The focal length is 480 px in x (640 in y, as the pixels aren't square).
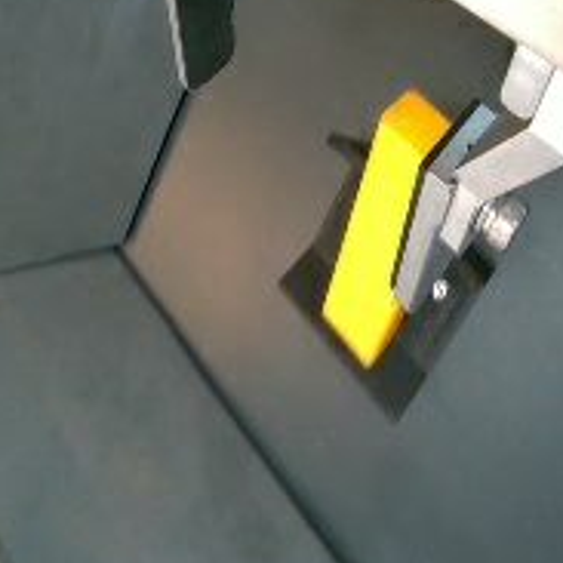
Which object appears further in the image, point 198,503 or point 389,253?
point 198,503

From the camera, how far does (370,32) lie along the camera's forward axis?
0.37m

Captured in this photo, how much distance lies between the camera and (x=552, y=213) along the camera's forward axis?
323 mm

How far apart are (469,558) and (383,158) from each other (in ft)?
0.83

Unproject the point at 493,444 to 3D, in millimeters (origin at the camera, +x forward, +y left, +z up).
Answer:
(356, -156, -89)

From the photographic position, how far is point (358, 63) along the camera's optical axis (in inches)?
14.79

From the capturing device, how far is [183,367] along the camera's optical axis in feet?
1.55

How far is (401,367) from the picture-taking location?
0.37m

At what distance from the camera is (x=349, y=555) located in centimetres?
42.1

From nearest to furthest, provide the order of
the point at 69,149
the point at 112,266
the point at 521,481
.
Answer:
1. the point at 521,481
2. the point at 69,149
3. the point at 112,266

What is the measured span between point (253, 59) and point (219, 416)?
248 millimetres

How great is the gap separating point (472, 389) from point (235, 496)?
0.699 feet

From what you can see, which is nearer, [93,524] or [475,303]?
[475,303]

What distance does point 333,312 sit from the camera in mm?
363

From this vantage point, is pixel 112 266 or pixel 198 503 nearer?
pixel 198 503

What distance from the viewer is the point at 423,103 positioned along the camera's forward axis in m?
0.26

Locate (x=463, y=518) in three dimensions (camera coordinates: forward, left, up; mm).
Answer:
(371, -138, -135)

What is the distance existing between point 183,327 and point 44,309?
145mm

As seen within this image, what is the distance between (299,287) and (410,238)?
0.25 meters

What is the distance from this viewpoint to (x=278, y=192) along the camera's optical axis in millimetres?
420

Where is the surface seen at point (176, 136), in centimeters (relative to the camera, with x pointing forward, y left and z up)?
(46.7, 10.3, 10.7)

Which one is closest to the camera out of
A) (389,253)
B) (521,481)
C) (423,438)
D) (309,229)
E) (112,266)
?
(389,253)

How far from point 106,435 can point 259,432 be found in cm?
14.2
